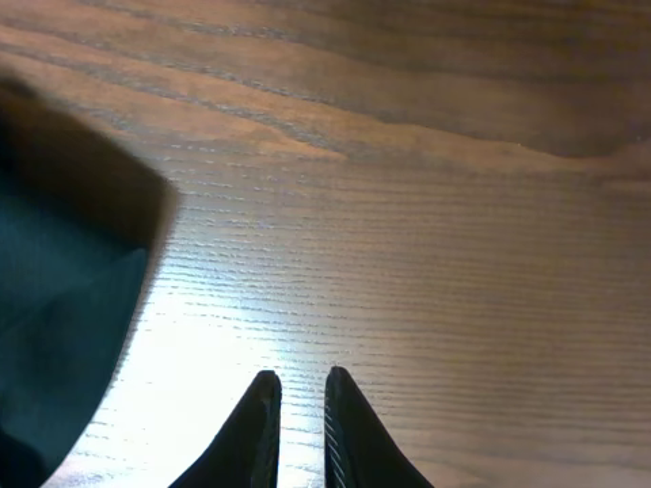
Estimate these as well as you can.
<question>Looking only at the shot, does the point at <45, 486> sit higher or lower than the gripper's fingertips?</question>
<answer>The point at <45, 486> is lower in the shot.</answer>
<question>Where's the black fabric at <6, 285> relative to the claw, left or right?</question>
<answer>Left, as far as I can tell.</answer>
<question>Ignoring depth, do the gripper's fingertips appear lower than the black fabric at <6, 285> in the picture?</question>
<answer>Yes.</answer>
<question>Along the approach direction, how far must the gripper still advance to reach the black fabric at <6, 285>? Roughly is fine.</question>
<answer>9 centimeters ahead.</answer>
